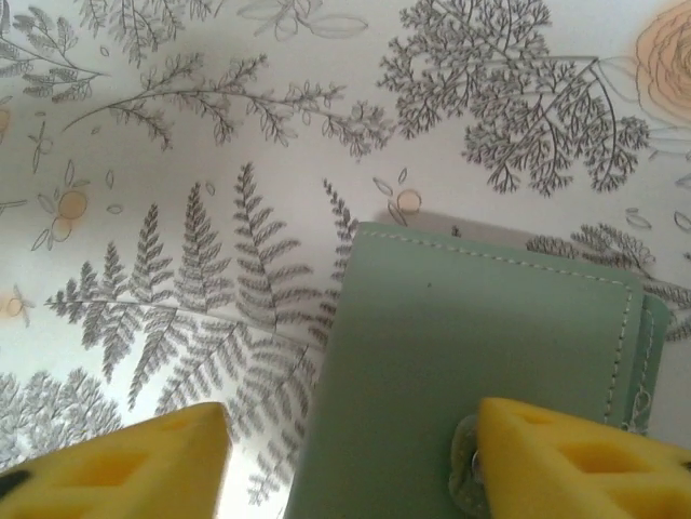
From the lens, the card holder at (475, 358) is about 101 millimetres away.
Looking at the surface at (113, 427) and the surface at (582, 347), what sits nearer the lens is the surface at (582, 347).
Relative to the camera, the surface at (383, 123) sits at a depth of 133 millimetres.
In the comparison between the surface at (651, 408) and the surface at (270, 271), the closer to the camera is the surface at (651, 408).
